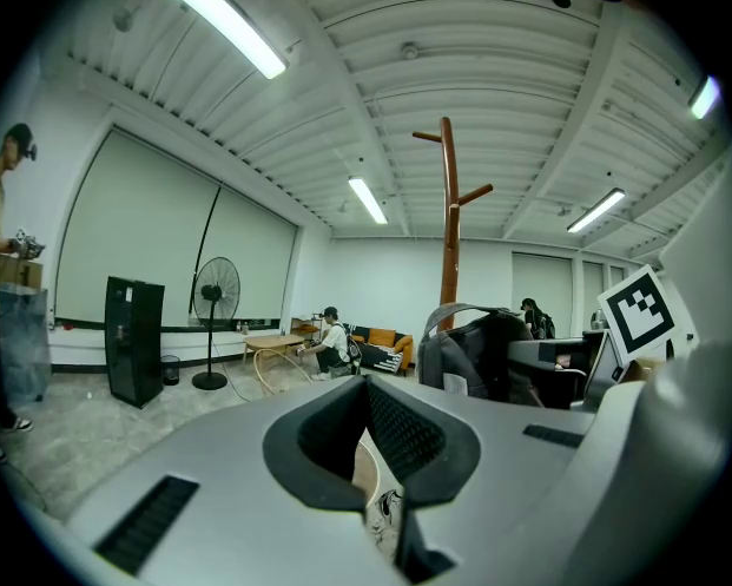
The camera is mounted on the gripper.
(1) Check whether the distance from the camera to the stand near (448, 225) is below 0.69 ft. Write 1 for yes and 0 for no.
Solution: 0
(2) Checking: how far is the surface at (391, 211) from my camera right now? I need it in feet. Leave out the unit.
Solution: 12.5
(3) Say the depth of the surface at (258, 259). I need it in feet. Leave out the unit.
Solution: 11.8
